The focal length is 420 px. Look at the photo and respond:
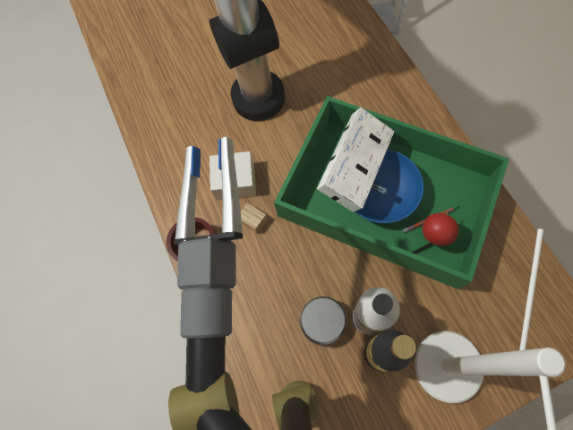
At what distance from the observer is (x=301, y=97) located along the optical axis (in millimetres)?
963

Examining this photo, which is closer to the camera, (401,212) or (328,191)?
(328,191)

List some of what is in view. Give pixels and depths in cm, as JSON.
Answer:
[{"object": "bottle", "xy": [389, 351], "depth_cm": 56.9}, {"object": "block", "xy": [252, 218], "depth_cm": 83.8}, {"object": "box", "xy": [356, 160], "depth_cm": 77.9}]

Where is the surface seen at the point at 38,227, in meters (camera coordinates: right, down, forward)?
(-0.916, 0.048, 1.601)

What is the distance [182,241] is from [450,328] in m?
0.539

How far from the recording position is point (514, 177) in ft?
4.998

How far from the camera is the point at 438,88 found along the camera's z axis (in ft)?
5.522

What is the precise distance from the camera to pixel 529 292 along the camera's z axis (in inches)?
18.09

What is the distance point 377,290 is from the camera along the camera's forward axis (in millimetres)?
670

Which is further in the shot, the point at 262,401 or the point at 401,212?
the point at 401,212

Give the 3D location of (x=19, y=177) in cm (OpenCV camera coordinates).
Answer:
(-103.4, -14.4, 168.2)

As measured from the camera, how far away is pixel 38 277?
1.533 meters

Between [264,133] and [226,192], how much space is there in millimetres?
493

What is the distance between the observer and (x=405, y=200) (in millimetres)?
841

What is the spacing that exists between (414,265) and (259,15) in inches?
20.79

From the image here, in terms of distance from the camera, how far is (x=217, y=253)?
456 mm

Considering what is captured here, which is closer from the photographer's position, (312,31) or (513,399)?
(513,399)

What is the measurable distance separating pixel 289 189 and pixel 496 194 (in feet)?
1.283
